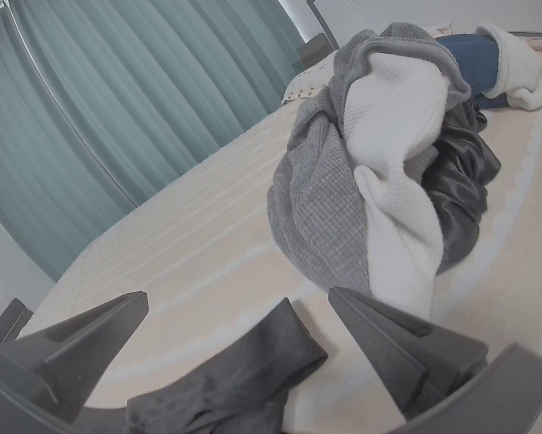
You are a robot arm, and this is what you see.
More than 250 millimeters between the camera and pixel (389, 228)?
No.
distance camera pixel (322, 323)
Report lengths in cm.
13.3 centimeters.
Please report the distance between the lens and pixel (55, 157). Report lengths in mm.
934 millimeters.
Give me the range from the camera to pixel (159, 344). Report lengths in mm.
172 millimeters.
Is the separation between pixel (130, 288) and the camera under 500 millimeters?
Yes.
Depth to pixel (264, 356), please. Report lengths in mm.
122 millimeters.
